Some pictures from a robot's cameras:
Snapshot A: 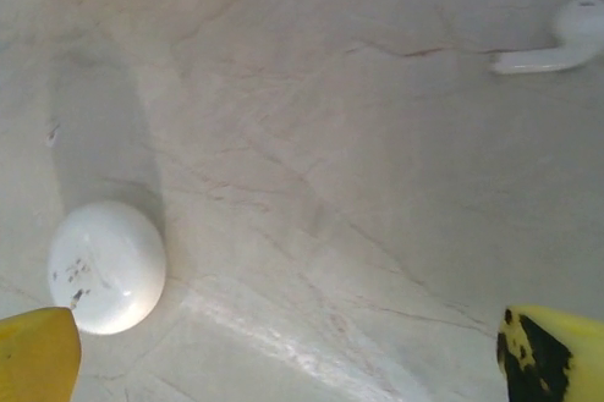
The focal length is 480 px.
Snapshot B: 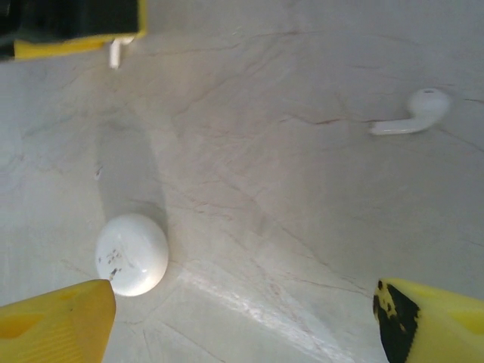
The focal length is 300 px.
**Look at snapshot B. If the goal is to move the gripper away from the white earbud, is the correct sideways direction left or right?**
left

